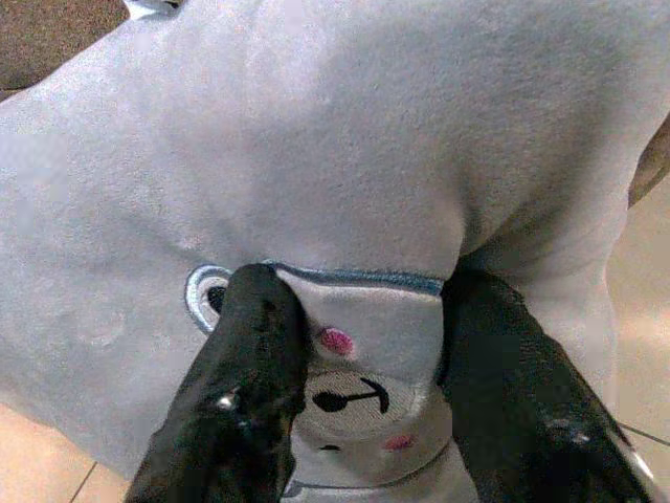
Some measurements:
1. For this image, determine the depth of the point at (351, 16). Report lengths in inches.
Roughly 2 in from the viewpoint.
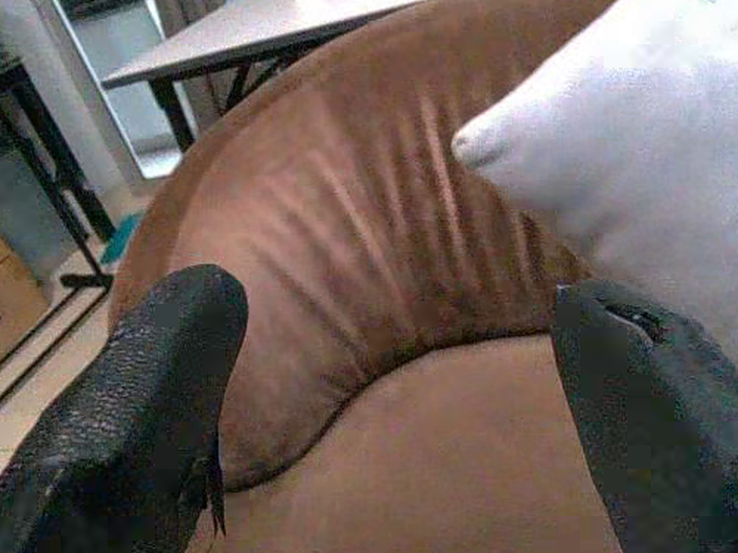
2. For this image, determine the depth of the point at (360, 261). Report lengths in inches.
Roughly 26 in from the viewpoint.
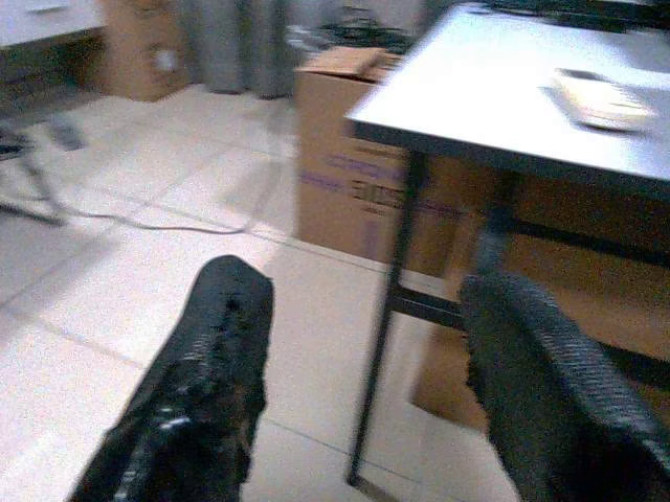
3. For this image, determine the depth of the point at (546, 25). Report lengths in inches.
Roughly 30 in from the viewpoint.
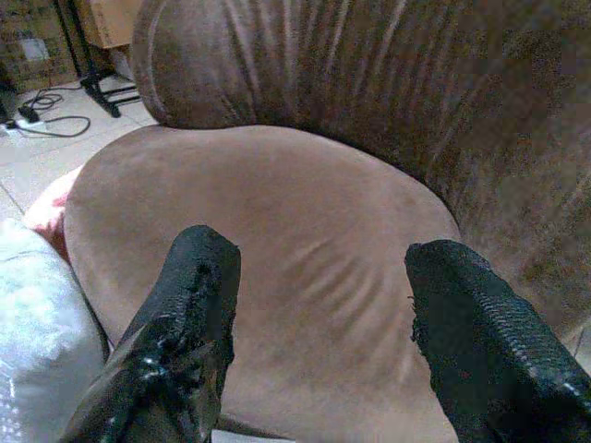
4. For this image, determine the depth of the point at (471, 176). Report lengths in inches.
Roughly 20 in from the viewpoint.
